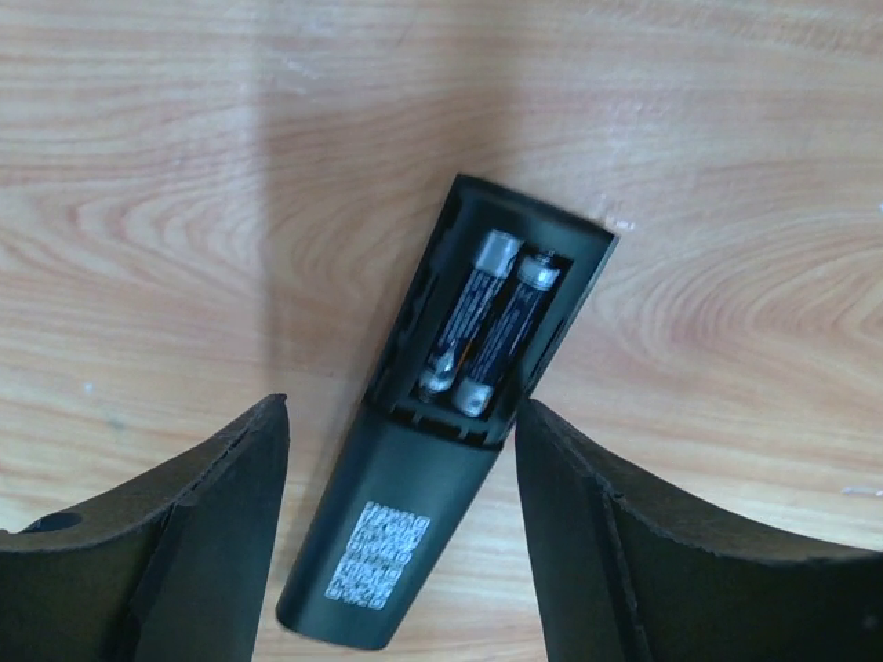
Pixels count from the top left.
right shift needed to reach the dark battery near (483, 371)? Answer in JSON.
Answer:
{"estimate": true}
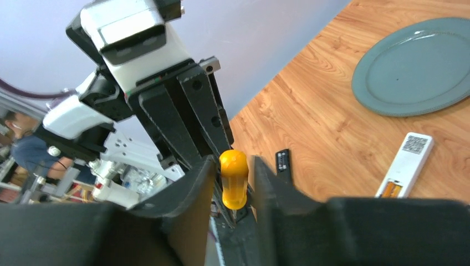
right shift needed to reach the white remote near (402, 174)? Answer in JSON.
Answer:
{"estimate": true}
